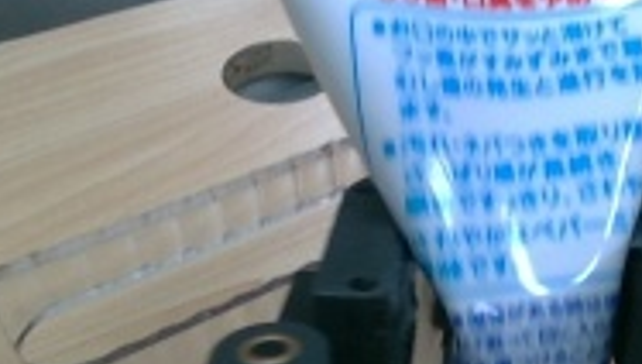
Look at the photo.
Operator: Work out which of the spot at (x=509, y=252) and the spot at (x=104, y=303) is closer to the camera.
Robot: the spot at (x=509, y=252)
Operator: Measure the spot at (x=118, y=194) to the spot at (x=334, y=1), straight line. Report lengths in m. A rough figure will do.
Robot: about 0.21 m
Operator: Checking: how far is the spot at (x=228, y=80) from the spot at (x=489, y=259), in m? A rough figure will do.
Robot: about 0.26 m
Operator: The spot at (x=228, y=80): more than 0.2 m from the lens or not? (yes/no)
Robot: yes
